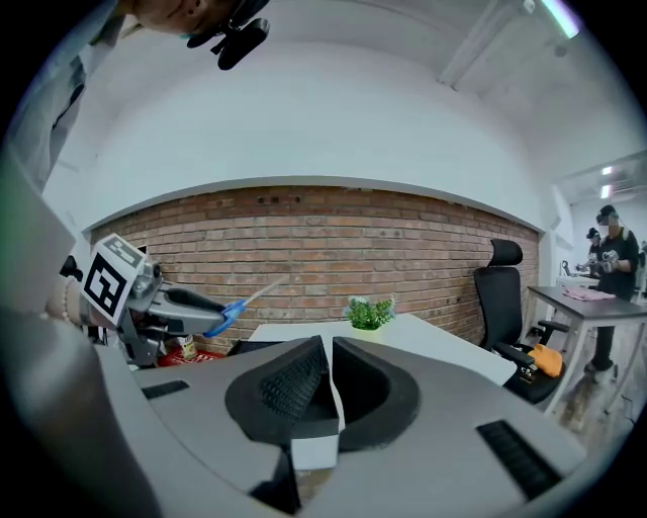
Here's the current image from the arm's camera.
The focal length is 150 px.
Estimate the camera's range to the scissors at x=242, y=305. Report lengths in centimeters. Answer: about 20.9 cm
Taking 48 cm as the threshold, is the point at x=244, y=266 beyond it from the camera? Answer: yes
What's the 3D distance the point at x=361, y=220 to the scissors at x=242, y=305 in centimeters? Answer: about 72.2 cm
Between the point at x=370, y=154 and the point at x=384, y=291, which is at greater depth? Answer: the point at x=384, y=291
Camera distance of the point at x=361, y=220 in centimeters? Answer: about 79.6 cm
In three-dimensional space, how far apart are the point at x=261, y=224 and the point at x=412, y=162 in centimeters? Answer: about 87.7 cm
